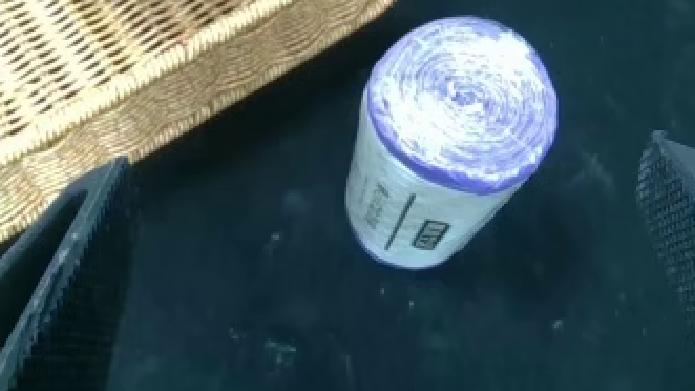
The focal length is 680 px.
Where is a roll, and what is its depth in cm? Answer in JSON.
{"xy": [456, 133], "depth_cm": 22.1}
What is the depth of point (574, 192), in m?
0.343
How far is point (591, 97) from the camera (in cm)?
36.2
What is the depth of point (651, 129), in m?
0.359
